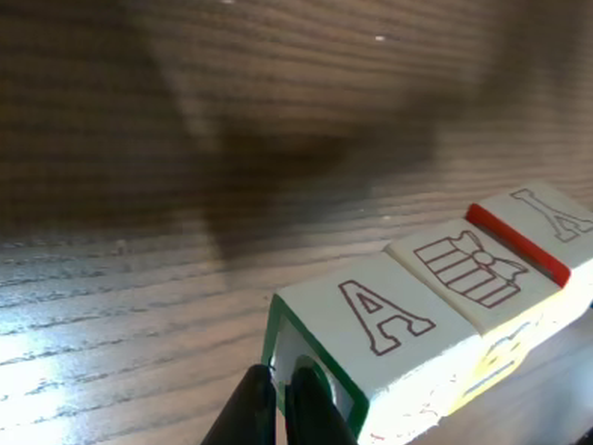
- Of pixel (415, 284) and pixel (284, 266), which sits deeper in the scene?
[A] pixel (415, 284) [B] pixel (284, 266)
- B
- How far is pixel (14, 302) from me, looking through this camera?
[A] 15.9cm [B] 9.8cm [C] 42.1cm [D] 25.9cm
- B
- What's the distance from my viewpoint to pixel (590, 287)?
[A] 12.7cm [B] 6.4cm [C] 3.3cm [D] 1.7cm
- A
